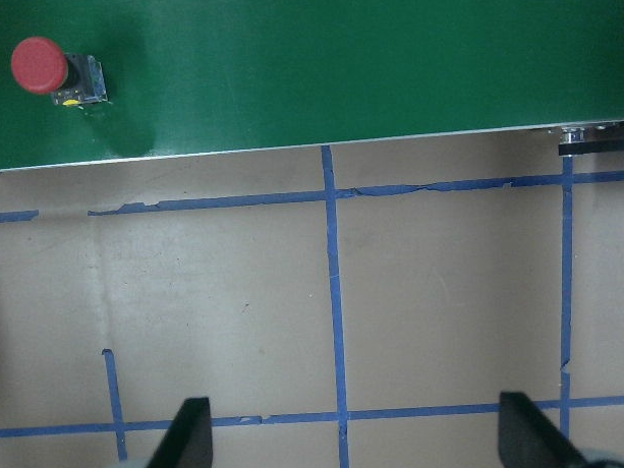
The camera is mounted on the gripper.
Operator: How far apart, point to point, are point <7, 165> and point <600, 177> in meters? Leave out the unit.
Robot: 0.556
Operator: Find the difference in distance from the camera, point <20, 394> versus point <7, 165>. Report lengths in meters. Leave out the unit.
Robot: 0.110
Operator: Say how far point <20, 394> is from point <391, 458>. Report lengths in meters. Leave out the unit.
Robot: 0.414
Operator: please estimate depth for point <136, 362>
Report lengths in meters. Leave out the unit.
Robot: 0.513
